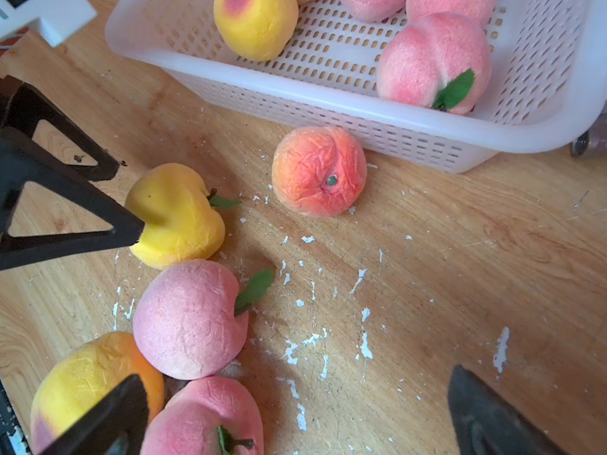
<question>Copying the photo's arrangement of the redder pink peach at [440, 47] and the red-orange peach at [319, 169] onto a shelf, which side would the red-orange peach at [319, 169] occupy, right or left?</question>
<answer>left</answer>
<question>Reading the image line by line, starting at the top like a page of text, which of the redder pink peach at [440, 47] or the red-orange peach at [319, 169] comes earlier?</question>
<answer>the redder pink peach</answer>
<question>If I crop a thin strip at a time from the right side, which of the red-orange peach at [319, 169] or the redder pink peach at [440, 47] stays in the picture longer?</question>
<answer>the red-orange peach</answer>
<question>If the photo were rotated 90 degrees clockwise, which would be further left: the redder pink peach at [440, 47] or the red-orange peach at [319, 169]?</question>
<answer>the red-orange peach</answer>
